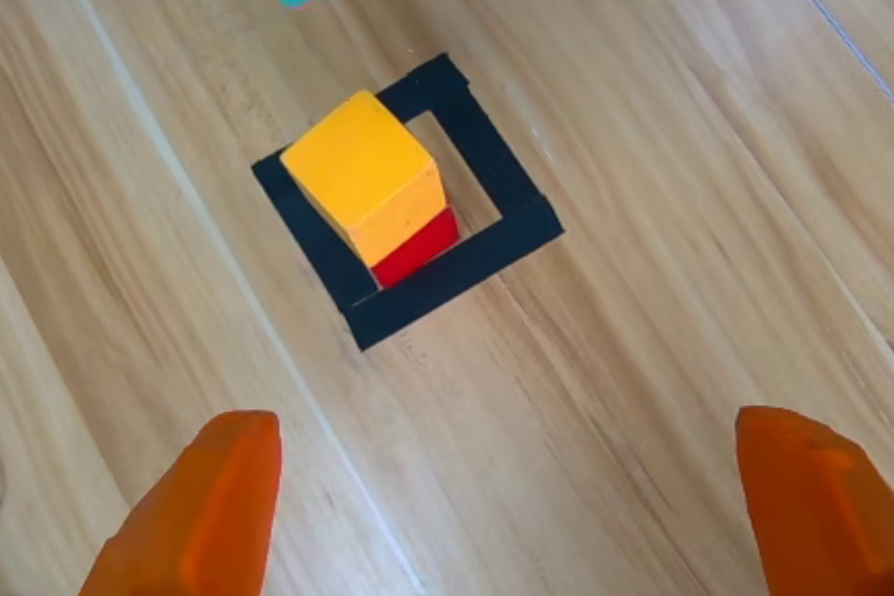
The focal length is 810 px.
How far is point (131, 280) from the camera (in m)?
0.36
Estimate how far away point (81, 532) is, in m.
0.34
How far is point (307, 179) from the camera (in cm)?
27.7
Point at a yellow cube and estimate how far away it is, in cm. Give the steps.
Location: (361, 166)
Endpoints: (324, 121), (415, 233)
Size in pixels = sqrt((415 - 324)^2 + (233 - 121)^2) = 144 px
Physical size ≈ 5.3 cm
Depth = focal length * physical size / size in pixels = 810 * 5.3 / 144 = 29.8 cm
